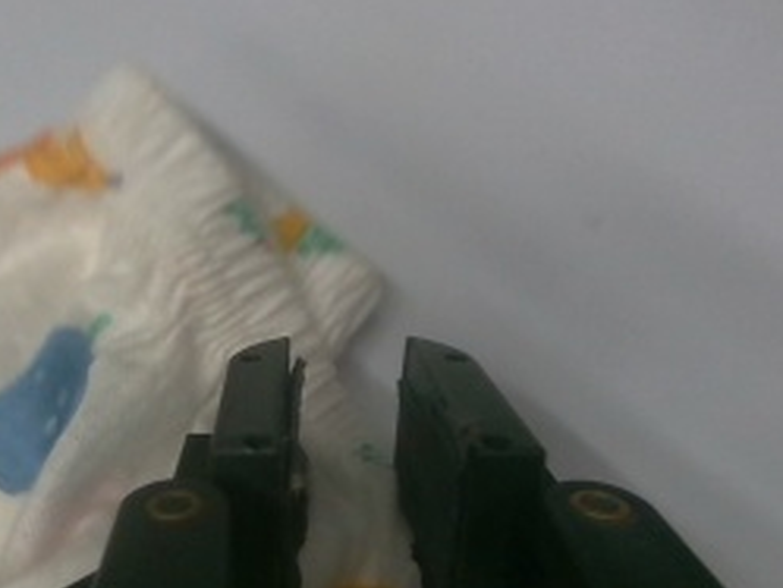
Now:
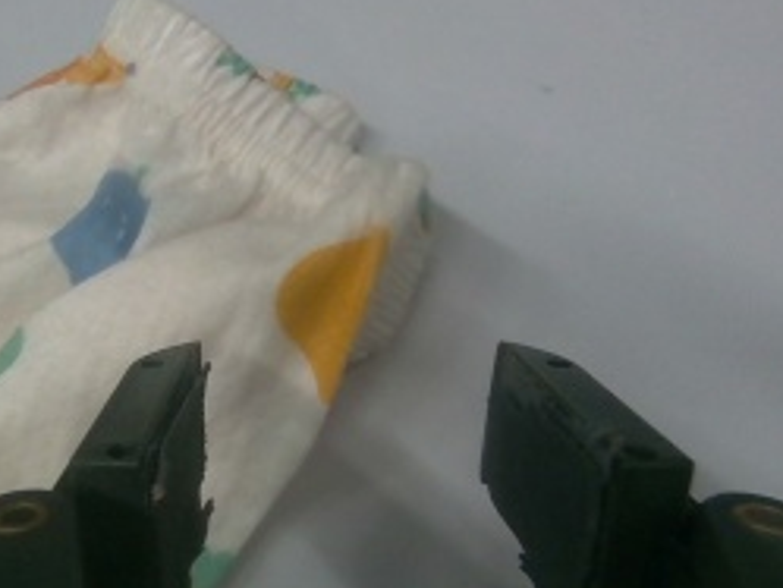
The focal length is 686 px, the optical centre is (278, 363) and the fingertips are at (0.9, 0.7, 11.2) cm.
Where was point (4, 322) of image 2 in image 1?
out of view
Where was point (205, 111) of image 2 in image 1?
[192, 259]
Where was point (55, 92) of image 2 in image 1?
[9, 191]
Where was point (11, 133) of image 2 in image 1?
out of view
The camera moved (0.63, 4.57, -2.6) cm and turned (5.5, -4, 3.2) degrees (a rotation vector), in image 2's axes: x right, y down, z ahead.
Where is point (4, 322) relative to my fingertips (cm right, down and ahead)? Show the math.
Same point in image 1: out of view, so can't triangulate
Depth by eye ≈ 13.6 cm
Right of the camera = (x - centre x) × depth / focal length = (4 - 278) × 13.6 / 686 = -5.4 cm
Down from the camera = (y - centre y) × depth / focal length = (322 - 363) × 13.6 / 686 = -0.8 cm
Offset = (right, down, depth) - fingertips = (-5.4, -0.8, 13.6) - (0.9, 0.7, 11.2) = (-6.3, -1.5, 2.4) cm
Would the fingertips close on that exact spot? no
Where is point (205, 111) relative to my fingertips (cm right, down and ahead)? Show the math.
Same point in image 1: (192, 259)
Lens distortion: small
With the camera's turn undone = (192, 259) rotated by (-5.5, 4, -3.2) degrees = (237, 330)
Parallax in y = 330 - 111 = 219 px
Pixels from centre = 330 - 363 = -33 px
Depth = (focal length × move down - pixels from centre × move ahead) / parallax = (686 × 4.57 - (-33) × (-2.6)) / 219 = (3135.02 - 85.8) / 219 = 3049.22 / 219 = 13.9 cm
Right of the camera = (x - centre x) × depth / focal length = (205 - 278) × 13.9 / 686 = -1.5 cm
Down from the camera = (y - centre y) × depth / focal length = (111 - 363) × 13.9 / 686 = -5.1 cm
Offset = (right, down, depth) - fingertips = (-1.5, -5.1, 13.9) - (0.9, 0.7, 11.2) = (-2.4, -5.8, 2.7) cm
Would the fingertips close on that exact spot? no
